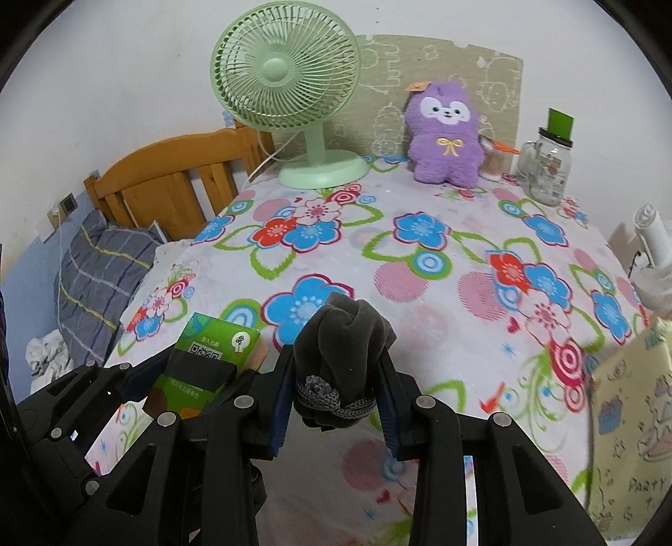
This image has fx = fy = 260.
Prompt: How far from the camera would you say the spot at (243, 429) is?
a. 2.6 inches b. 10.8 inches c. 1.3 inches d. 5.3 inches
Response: a. 2.6 inches

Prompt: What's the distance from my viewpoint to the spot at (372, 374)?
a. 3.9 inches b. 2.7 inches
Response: a. 3.9 inches

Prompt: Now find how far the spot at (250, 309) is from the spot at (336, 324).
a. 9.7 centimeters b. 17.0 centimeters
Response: b. 17.0 centimeters

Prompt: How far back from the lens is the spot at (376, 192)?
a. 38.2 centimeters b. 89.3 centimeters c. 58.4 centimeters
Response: a. 38.2 centimeters

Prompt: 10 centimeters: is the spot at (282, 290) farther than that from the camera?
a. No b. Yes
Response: b. Yes

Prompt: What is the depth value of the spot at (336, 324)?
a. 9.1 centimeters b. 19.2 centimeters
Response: a. 9.1 centimeters

